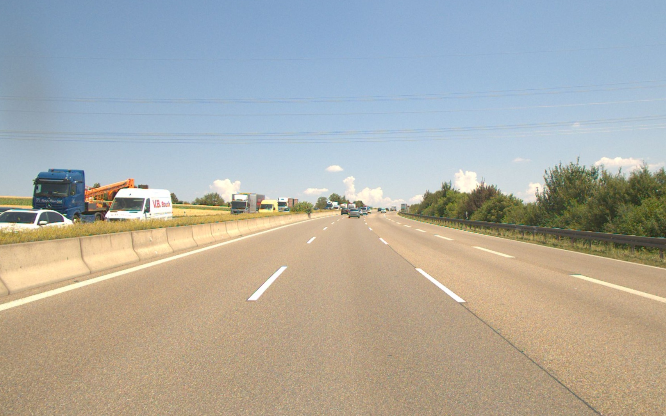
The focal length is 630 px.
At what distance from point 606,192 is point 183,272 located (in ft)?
83.6

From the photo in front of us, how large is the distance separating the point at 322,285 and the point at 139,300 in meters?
3.82

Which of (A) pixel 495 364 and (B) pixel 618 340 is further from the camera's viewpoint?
(B) pixel 618 340

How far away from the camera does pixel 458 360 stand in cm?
652

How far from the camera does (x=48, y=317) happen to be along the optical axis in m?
8.79

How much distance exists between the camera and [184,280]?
13.6 metres

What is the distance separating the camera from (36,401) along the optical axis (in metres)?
5.09

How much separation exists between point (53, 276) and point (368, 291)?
6186mm

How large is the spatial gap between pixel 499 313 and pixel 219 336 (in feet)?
14.0

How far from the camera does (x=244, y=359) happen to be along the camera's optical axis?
654 centimetres

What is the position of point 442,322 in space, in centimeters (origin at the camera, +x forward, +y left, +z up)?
(879, -154, -152)

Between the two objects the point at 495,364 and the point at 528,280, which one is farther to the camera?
the point at 528,280

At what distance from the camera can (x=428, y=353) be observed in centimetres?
686

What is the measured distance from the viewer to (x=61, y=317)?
352 inches

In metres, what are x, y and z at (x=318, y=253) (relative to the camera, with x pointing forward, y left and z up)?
(22.24, 0.50, -1.53)

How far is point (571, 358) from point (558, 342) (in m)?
0.73

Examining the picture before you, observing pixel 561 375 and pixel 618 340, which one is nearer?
pixel 561 375

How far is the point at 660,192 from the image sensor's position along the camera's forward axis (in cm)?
3127

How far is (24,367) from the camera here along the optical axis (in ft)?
20.0

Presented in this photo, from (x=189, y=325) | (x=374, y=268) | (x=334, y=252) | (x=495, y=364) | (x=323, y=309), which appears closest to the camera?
(x=495, y=364)

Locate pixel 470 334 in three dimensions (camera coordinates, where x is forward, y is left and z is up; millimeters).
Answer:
(7923, -1740, -1523)

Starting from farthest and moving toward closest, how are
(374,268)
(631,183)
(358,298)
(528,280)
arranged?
(631,183), (374,268), (528,280), (358,298)

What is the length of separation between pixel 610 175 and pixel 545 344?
118 feet
